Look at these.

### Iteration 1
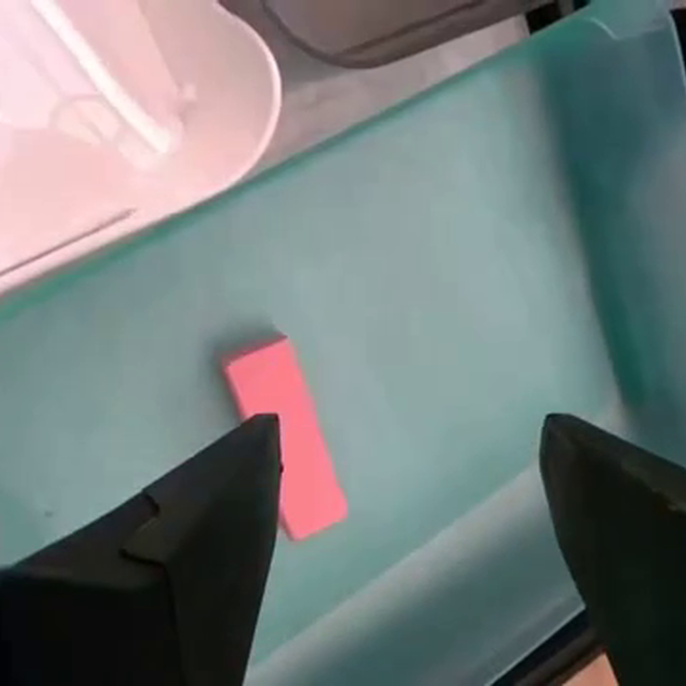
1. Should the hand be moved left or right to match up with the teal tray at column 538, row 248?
Right.

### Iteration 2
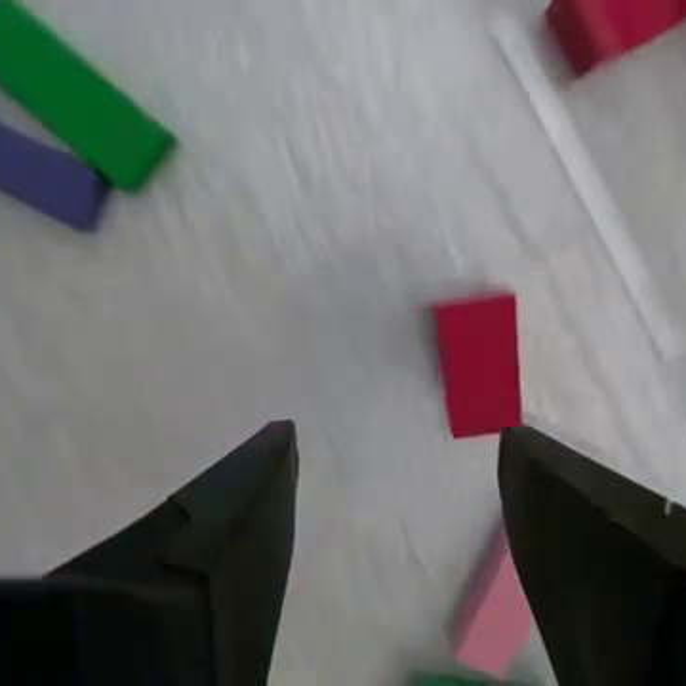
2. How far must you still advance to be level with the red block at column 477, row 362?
13.9 centimetres.
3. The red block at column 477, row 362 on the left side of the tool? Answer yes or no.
No.

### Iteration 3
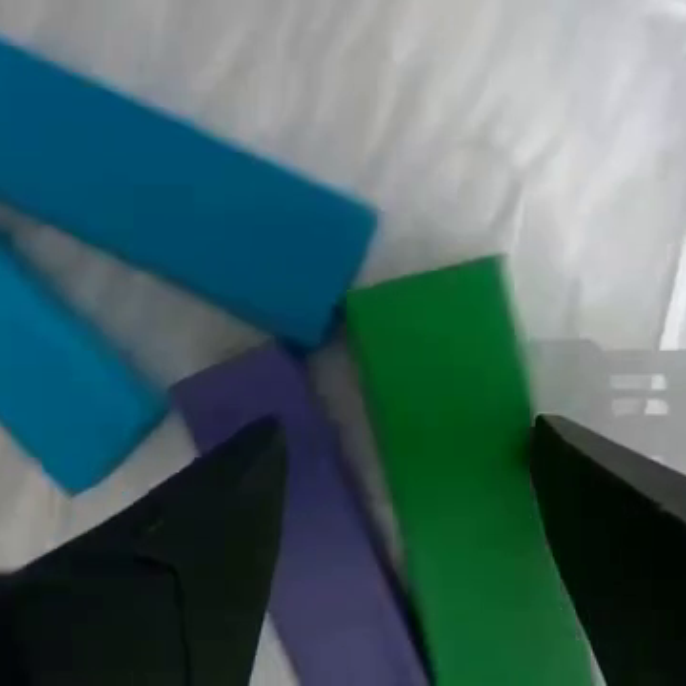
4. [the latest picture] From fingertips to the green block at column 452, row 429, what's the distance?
1.0 centimetres.
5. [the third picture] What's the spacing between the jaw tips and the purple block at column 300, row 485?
2.2 centimetres.
